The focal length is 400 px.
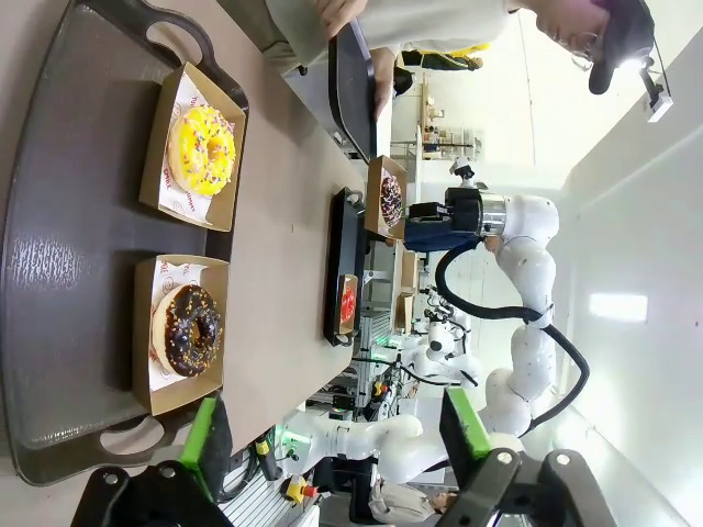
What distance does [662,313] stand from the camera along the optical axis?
2.107 m

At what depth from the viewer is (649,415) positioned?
2035 millimetres

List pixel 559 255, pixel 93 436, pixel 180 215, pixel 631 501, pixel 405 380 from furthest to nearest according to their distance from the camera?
pixel 559 255 > pixel 405 380 > pixel 631 501 > pixel 180 215 > pixel 93 436

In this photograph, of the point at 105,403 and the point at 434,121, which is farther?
the point at 434,121

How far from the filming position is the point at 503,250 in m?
0.767

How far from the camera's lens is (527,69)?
4128mm

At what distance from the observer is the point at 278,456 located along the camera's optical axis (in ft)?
3.281

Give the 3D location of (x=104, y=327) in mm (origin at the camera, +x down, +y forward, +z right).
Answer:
(49, 299, -207)

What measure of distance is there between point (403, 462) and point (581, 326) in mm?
3377

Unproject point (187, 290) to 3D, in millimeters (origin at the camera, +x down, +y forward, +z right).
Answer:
(19, 377, -157)

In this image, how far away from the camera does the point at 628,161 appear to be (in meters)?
2.683

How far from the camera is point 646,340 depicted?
228.4 centimetres

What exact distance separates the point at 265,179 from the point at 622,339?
3211mm

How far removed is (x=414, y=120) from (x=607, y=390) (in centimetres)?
360.4

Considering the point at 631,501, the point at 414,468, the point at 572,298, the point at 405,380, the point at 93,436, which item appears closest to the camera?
the point at 93,436

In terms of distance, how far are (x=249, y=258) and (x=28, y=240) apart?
367mm

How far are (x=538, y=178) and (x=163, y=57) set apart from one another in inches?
181.80

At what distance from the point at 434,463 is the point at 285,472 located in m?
0.429

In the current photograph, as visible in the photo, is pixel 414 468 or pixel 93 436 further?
pixel 414 468

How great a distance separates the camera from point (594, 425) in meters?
2.813

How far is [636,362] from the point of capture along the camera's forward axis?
2.363 metres

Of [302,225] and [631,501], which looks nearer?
[302,225]

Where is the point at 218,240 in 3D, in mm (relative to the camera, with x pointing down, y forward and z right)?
(-35, 449, -147)
